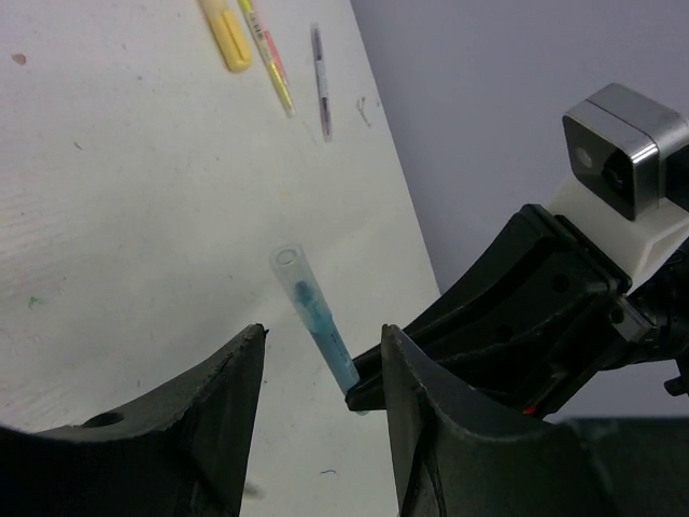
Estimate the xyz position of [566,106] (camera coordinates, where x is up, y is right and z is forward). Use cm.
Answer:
(23.2, 32.2, 62.1)

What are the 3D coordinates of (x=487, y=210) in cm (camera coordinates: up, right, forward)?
(8.8, 23.3, 72.0)

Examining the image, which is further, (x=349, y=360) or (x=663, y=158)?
(x=349, y=360)

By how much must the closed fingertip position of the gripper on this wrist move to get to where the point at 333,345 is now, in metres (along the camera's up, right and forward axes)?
(-0.011, 0.001, 0.029)

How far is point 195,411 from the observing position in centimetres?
7.6

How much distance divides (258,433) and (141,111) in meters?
0.239

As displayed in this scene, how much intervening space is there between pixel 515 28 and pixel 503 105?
0.106 m

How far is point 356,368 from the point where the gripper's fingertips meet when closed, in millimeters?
63

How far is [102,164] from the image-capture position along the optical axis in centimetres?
24.2

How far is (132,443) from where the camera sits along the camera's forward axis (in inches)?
2.06

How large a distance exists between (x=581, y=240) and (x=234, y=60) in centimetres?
30.4

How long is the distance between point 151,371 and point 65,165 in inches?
4.86

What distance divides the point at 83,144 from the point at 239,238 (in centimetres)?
12.5

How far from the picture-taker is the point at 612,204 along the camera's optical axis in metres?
0.175

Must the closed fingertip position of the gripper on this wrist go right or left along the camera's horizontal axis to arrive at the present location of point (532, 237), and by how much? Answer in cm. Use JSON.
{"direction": "right", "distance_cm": 9.0}

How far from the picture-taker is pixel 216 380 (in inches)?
3.61

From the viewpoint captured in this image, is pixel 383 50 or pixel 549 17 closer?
pixel 549 17

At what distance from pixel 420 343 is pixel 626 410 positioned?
74.5 centimetres

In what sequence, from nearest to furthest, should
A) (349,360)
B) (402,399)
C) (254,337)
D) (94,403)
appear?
(402,399) < (254,337) < (349,360) < (94,403)

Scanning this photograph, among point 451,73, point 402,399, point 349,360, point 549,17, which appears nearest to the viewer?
point 402,399

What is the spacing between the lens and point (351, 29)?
0.622 m

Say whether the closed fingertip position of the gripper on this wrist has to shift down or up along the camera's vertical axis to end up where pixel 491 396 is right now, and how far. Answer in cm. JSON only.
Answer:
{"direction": "down", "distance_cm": 4.0}

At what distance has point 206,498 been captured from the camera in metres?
0.081

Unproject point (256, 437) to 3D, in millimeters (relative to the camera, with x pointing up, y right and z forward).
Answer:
(-130, -70, 308)

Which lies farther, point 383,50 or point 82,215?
point 383,50

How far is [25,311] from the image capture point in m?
0.195

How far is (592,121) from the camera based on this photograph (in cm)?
15.7
